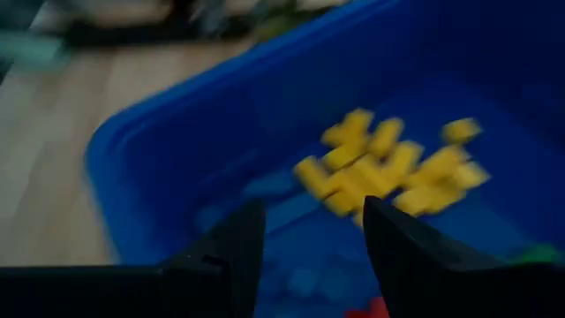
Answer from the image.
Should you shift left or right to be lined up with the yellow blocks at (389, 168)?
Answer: The answer is right.
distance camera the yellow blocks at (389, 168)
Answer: Somewhere near 40.7 cm.
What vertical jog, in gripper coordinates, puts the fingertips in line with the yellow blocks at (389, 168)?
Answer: Shift 9.9 cm down.
